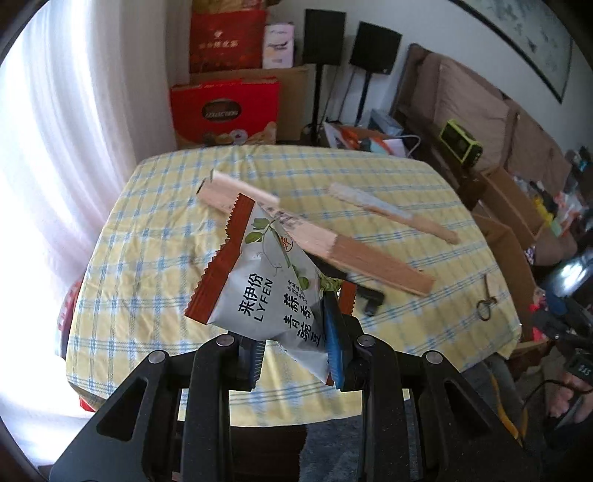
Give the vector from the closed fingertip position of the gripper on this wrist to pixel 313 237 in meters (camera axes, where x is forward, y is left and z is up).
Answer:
(0.106, -0.020, 0.036)

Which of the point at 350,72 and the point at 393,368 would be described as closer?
the point at 393,368

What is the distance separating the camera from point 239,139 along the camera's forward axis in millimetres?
638

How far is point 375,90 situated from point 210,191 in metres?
1.112

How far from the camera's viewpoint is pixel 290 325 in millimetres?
90

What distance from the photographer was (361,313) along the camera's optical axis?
0.675 ft

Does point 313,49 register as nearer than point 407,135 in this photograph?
Yes

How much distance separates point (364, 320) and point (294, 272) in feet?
0.437

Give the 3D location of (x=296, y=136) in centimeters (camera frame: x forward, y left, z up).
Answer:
(75.5, -0.6, 36.2)

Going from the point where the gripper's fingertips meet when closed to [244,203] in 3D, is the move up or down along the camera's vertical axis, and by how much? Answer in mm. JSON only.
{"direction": "up", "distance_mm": 52}

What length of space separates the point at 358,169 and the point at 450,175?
412mm

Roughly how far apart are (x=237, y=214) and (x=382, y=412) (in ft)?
0.315

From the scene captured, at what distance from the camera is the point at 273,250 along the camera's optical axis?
0.100 metres

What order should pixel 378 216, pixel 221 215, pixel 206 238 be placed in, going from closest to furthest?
pixel 206 238 → pixel 221 215 → pixel 378 216

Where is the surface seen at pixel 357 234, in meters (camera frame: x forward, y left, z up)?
(0.270, -0.076, 0.004)

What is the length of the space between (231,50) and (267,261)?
0.710m

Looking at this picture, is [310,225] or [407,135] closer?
[310,225]

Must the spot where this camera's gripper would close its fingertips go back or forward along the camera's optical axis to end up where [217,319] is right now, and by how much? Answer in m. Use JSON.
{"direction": "back", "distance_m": 0.055}

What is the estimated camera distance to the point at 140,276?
20.7 centimetres

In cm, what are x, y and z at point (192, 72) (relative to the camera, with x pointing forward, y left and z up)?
(51.0, 31.3, 50.6)

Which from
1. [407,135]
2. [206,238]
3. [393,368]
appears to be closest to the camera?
[393,368]

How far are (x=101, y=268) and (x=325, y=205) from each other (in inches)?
11.91

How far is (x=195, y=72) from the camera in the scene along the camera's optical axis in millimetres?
513

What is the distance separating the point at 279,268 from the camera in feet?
0.322

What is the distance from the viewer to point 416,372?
0.210 feet

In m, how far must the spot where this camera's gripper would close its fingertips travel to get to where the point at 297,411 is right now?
0.102

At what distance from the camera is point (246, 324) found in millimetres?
80
